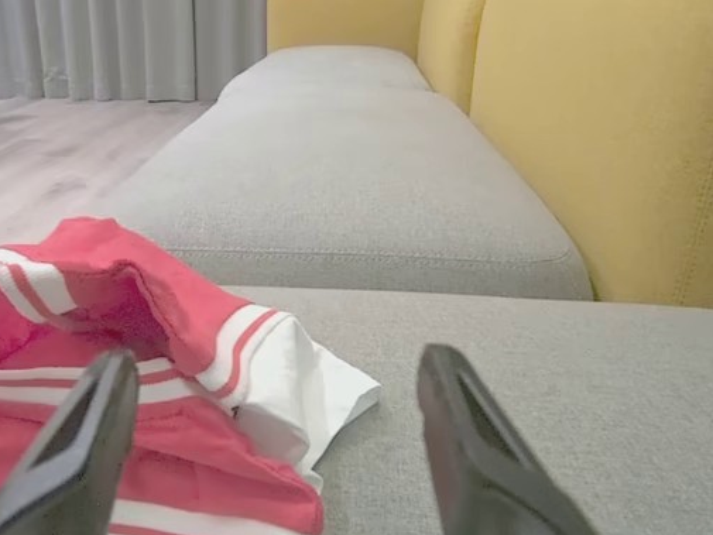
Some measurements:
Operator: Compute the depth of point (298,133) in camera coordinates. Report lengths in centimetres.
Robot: Roughly 109.4 cm
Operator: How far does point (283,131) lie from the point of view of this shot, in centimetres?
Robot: Roughly 109.3 cm
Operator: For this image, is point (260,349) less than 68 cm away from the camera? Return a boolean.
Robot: True
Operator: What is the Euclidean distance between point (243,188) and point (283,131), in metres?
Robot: Roughly 0.314 m
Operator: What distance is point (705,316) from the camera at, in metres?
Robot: Roughly 0.524 m
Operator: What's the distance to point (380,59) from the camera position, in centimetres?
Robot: Roughly 242.2 cm
